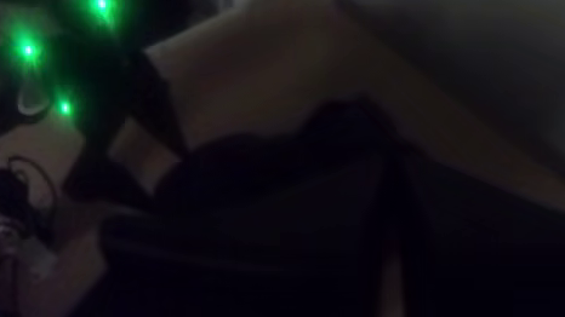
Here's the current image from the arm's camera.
I'd like the distance from the camera to the spot at pixel <207, 81>. In cm, please. Round it. Just the number. 71
I'd like the distance from the camera to the spot at pixel <417, 51>. In cm, please. Round it. Just the number. 82
I'd like the distance from the camera to the spot at pixel <210, 138>. In cm, please. Round it. Just the number. 64
